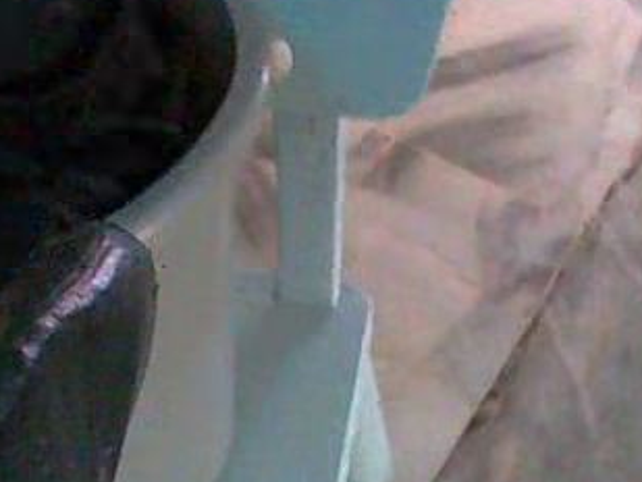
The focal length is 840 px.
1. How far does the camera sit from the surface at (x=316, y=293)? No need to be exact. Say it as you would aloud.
sixty-six centimetres
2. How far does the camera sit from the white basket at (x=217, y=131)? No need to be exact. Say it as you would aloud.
thirty-two centimetres
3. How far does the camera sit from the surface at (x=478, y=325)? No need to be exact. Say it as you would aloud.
one hundred one centimetres
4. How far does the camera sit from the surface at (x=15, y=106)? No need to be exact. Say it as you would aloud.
twenty-six centimetres
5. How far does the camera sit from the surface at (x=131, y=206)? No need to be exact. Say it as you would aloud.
twenty-nine centimetres
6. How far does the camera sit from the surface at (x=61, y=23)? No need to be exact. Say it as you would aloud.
twenty-eight centimetres
